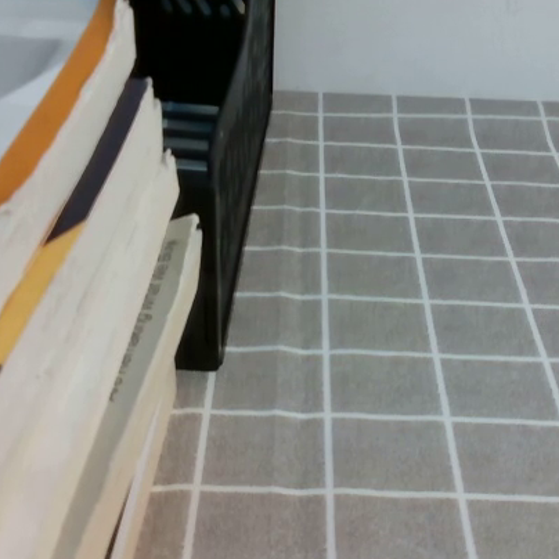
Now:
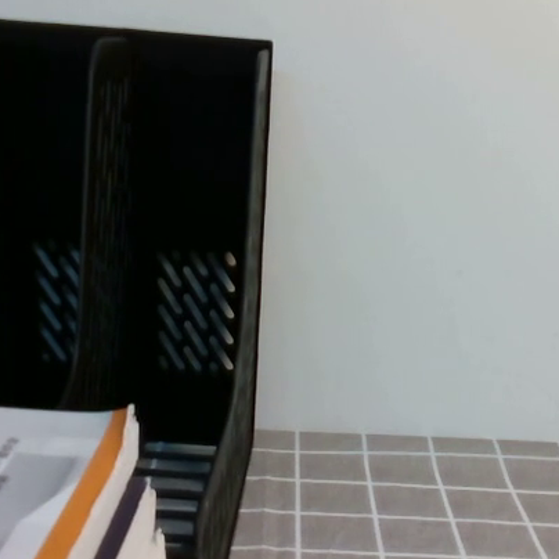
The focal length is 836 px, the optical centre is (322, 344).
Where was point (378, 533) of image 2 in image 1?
[408, 195]
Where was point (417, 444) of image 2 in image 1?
[453, 106]
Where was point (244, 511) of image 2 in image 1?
[263, 172]
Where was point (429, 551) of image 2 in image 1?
[462, 212]
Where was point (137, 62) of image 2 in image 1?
out of view
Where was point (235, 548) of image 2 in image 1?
[256, 208]
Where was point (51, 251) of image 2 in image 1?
out of view
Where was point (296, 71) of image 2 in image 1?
out of view
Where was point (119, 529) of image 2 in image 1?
[119, 128]
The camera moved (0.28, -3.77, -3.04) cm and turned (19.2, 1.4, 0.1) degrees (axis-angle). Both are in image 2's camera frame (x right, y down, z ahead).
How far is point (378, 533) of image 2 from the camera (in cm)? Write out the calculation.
Same point in image 1: (408, 195)
Lens distortion: small
With the camera's turn undone = (408, 195) rotated by (-19.2, -1.4, -0.1) degrees = (387, 478)
Shift in y = 478 − 533 = -55 px
Pixels from centre = 478 − 344 = 134 px
Depth = (focal length × move down − pixels from centre × move ahead) / shift = (836 × (-3.77) − 134 × (-3.04)) / (-55) = (-3151.72 − (-407.36)) / (-55) = -2744.36 / (-55) = 49.9 cm
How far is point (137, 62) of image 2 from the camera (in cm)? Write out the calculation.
Same point in image 1: out of view, so can't triangulate
Estimated depth ≈ 48.8 cm
